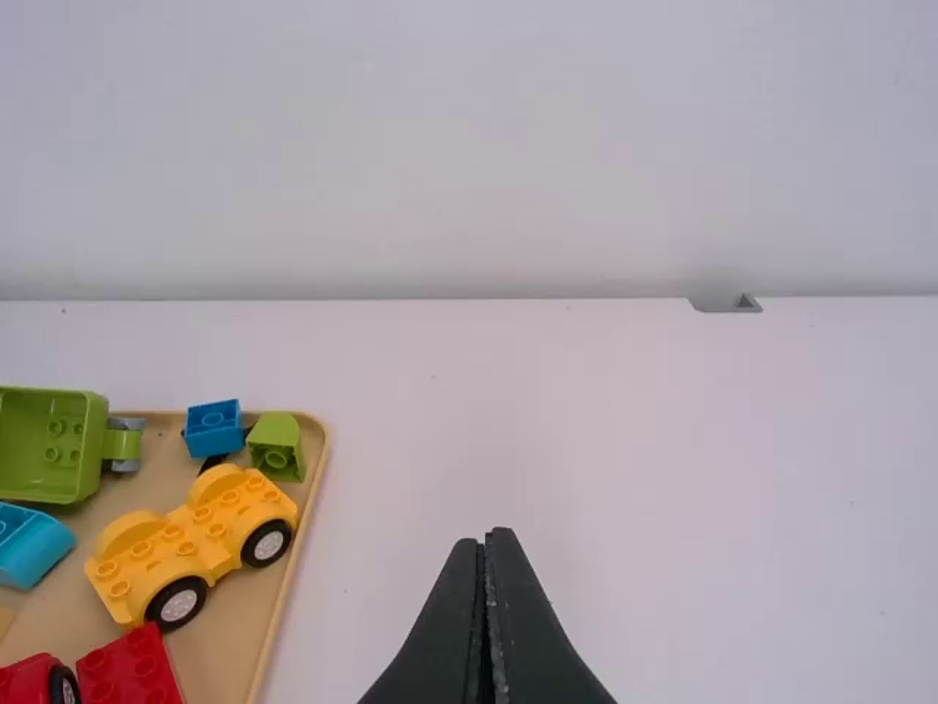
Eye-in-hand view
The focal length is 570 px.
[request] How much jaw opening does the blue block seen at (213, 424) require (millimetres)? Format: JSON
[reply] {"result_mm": 33}
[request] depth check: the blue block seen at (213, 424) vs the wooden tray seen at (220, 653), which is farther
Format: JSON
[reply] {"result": "blue block"}
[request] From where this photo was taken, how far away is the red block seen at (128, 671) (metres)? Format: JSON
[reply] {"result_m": 0.237}
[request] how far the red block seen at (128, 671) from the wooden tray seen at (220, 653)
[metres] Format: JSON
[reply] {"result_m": 0.039}
